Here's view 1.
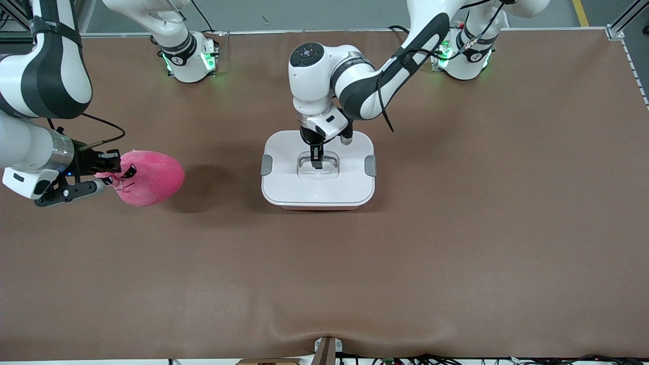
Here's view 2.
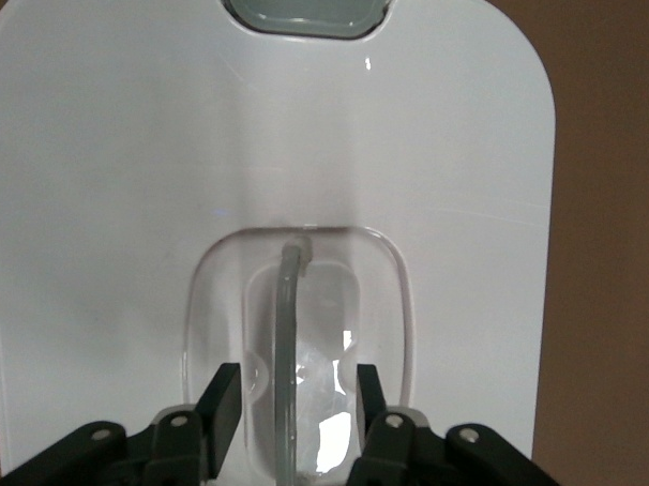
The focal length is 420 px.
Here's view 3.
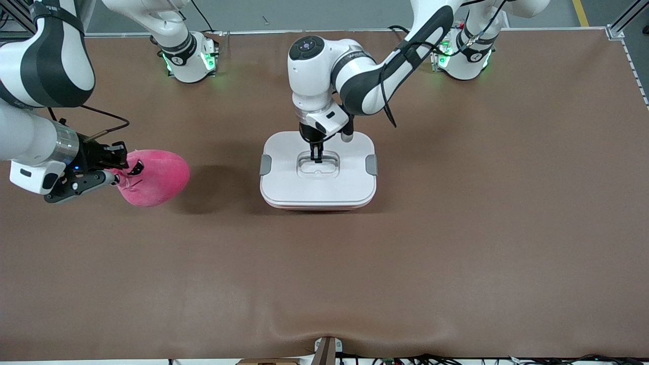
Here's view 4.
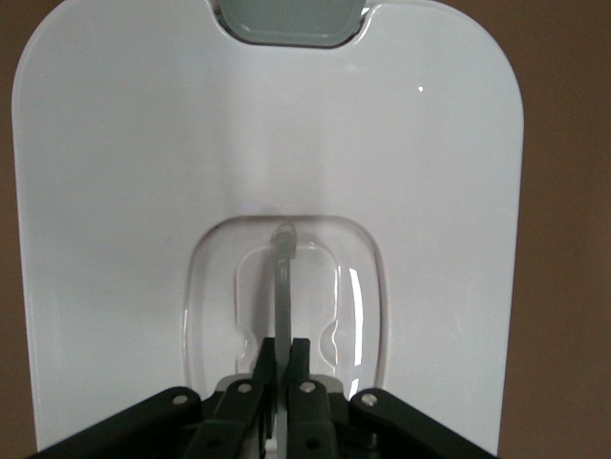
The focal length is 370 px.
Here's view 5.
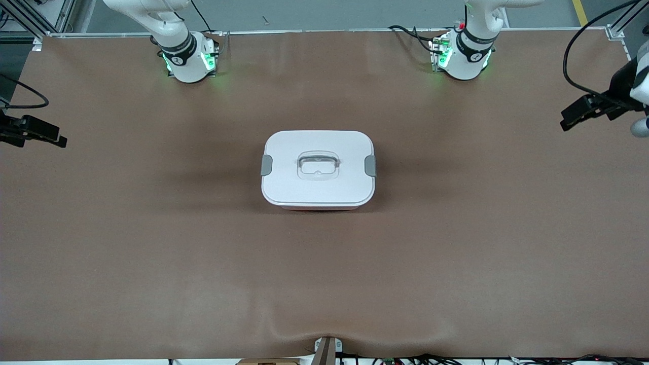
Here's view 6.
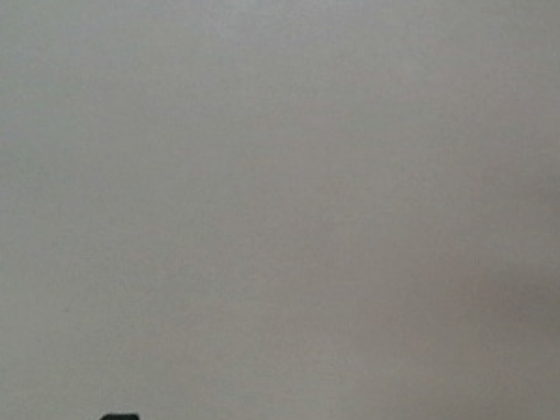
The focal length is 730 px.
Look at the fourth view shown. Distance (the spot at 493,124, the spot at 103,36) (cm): 20.1
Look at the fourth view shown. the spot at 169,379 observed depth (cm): 18.6
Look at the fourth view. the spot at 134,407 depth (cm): 10.8
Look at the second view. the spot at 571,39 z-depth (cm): 34.6
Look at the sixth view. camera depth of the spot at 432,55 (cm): 57.8
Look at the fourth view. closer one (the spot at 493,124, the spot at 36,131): spot at 36,131
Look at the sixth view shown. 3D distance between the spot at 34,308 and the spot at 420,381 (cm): 36.1
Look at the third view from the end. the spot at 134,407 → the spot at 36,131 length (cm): 13.4
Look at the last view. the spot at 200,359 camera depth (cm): 68.3
